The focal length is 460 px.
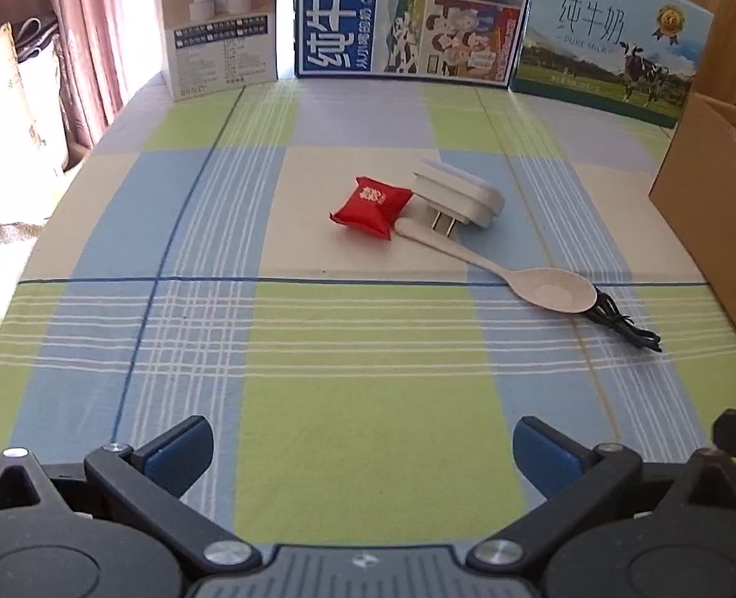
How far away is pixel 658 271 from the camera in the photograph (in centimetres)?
34.5

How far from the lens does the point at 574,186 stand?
16.32 inches

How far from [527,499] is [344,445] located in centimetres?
10.1

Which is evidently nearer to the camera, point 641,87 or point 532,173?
point 532,173

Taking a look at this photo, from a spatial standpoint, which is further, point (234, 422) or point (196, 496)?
point (234, 422)

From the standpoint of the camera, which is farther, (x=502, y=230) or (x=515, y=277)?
(x=502, y=230)

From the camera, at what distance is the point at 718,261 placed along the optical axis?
0.32 meters

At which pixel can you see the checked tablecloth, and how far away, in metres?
(361, 398), 0.253 metres

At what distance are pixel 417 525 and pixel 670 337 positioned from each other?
0.24 meters

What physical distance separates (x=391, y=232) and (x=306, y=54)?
30.9 cm

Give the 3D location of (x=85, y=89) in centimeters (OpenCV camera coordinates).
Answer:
(-93.8, -70.3, 121.4)

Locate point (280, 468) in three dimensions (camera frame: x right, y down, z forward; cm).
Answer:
(-4.5, 8.6, 22.1)

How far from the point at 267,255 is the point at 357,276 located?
0.07 meters

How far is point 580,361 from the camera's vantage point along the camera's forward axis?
0.28 meters

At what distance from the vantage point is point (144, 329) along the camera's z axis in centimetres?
27.3

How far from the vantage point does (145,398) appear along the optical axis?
0.787 ft

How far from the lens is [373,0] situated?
45.7cm

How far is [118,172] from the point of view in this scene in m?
0.38
